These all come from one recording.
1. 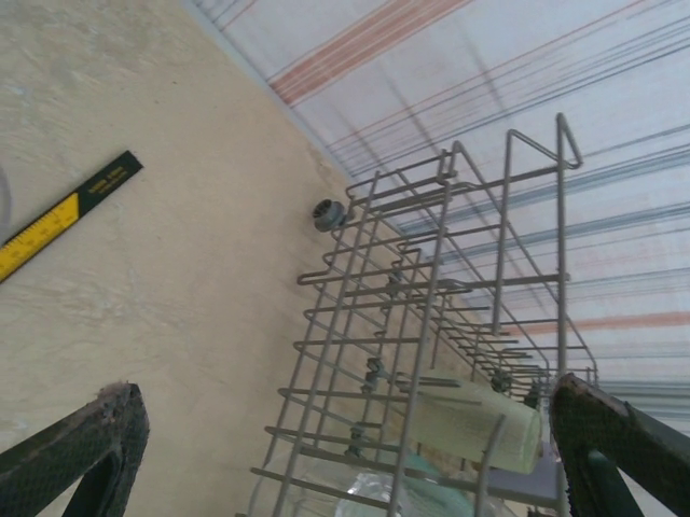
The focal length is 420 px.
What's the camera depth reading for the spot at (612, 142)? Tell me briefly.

Estimated at 16.8 inches.

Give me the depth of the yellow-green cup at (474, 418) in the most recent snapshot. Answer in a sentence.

That's 15.9 inches.

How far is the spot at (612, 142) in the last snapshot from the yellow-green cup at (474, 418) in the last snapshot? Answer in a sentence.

I get 12.3 inches.

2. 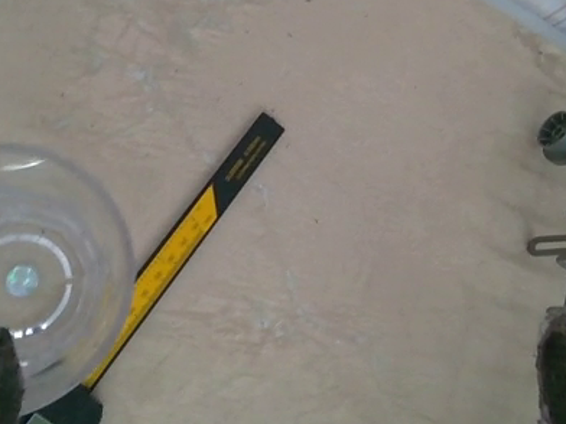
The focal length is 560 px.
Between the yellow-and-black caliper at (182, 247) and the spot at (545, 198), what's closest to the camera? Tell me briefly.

Closer: the yellow-and-black caliper at (182, 247)

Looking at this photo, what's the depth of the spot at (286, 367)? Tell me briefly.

Estimated at 11.5 inches.

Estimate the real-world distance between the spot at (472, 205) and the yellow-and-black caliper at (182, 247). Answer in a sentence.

It's about 7.2 inches.

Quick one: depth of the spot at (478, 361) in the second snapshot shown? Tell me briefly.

Somewhere near 13.1 inches.

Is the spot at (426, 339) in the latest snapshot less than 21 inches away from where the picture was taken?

yep

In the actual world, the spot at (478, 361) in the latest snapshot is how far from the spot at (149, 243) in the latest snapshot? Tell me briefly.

Close to 7.8 inches.

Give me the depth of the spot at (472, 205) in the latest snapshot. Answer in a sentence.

That's 13.7 inches.

